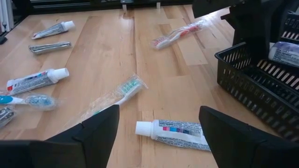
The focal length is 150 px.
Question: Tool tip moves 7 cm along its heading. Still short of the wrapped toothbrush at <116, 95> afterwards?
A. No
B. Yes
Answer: B

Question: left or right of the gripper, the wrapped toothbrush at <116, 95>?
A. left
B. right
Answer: A

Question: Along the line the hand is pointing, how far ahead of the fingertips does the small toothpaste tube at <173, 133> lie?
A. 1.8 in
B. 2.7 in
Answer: A

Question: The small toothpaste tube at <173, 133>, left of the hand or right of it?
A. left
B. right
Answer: B

